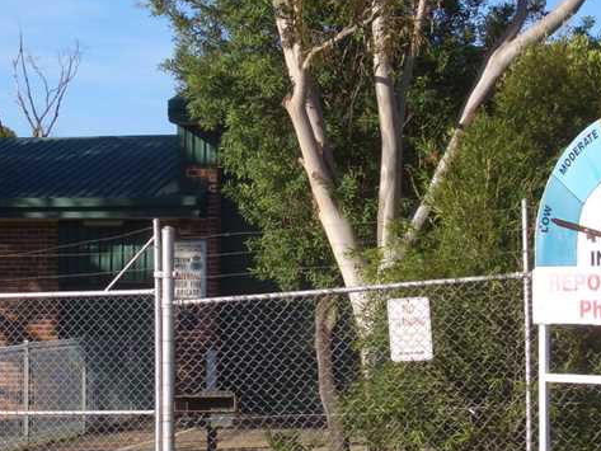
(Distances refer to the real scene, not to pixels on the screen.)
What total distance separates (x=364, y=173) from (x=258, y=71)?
171cm

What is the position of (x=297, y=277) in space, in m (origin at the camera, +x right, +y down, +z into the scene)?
(-0.03, 0.63, 15.64)

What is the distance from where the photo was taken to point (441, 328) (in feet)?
31.1

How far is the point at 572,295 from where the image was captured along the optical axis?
8.88 meters

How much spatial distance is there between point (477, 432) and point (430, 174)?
14.2 ft

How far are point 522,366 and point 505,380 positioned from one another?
16cm

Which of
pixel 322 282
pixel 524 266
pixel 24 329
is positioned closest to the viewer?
pixel 524 266

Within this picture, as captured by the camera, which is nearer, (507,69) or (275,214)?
(507,69)

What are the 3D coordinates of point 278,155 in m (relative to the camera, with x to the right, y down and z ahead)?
(-0.26, -0.84, 15.48)

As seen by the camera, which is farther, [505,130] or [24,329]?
[24,329]

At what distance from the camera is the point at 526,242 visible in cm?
899

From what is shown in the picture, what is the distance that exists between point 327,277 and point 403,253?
4.86 meters

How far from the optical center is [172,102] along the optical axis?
18.6 meters

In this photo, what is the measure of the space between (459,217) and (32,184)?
11875 mm

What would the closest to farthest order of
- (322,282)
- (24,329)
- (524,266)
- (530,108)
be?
(524,266), (530,108), (322,282), (24,329)

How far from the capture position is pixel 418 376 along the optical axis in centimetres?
951

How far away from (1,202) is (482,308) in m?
11.5

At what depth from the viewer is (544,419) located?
8884mm

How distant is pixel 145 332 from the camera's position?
63.8ft

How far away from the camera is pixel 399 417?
9570 mm

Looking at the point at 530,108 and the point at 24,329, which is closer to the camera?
the point at 530,108

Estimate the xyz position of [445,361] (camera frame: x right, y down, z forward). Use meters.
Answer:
(1.06, 1.00, 9.48)

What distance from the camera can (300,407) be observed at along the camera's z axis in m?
15.8
